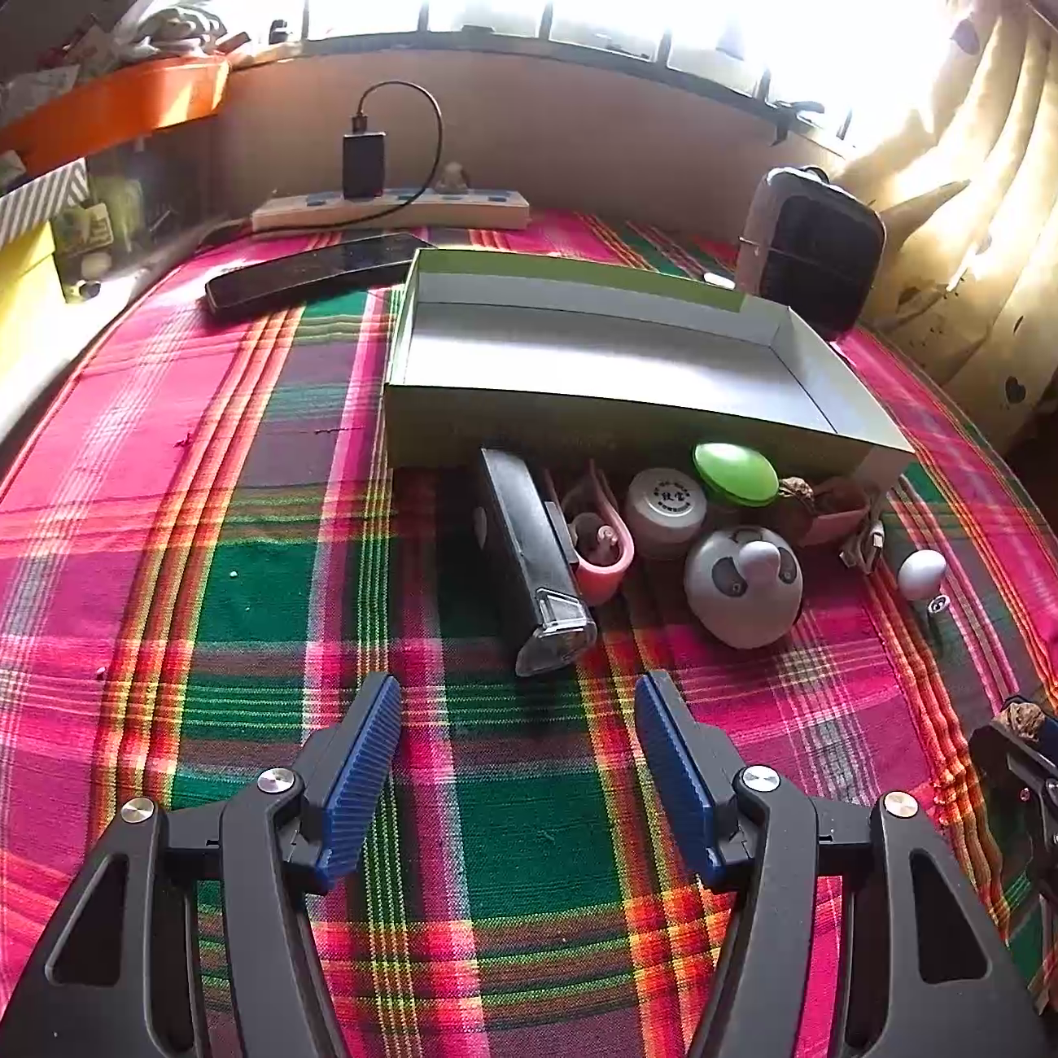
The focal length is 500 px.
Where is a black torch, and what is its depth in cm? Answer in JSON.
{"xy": [535, 562], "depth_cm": 12.6}
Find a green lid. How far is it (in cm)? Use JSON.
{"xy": [736, 474], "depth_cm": 15.3}
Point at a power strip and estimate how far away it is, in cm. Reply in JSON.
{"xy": [477, 212], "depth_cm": 37.0}
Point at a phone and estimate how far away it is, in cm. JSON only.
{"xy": [315, 273], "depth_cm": 25.8}
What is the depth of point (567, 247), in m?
0.370
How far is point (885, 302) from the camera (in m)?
0.501
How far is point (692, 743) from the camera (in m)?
0.085
